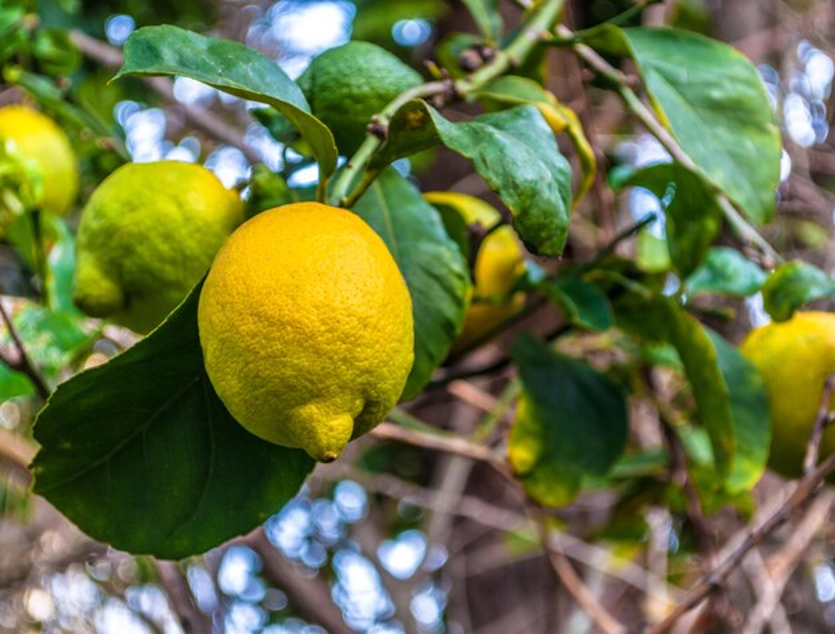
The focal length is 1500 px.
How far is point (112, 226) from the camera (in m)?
0.549
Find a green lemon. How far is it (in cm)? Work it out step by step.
Position in the image: (150, 239)
Edges: (88, 314), (208, 171)
Apparent span = √((208 − 88)² + (314 − 171)²) = 187 px
True span ≈ 6.8 cm
Depth = focal length × true span / apparent span = 1500 × 6.8 / 187 = 54.5 cm
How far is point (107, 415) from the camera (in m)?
0.535
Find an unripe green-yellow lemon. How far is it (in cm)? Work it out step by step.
Position in the image: (307, 329)
Edges: (294, 206), (320, 459)
Apparent span = √((320 − 294)² + (459 − 206)²) = 254 px
True span ≈ 8.0 cm
Depth = focal length × true span / apparent span = 1500 × 8.0 / 254 = 47.2 cm
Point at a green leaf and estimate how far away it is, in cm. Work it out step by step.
Position in the image: (158, 451)
Edges: (46, 406), (283, 502)
Apparent span = √((283 − 46)² + (502 − 406)²) = 256 px
True span ≈ 9.3 cm
Depth = focal length × true span / apparent span = 1500 × 9.3 / 256 = 54.5 cm
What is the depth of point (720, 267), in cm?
74.6
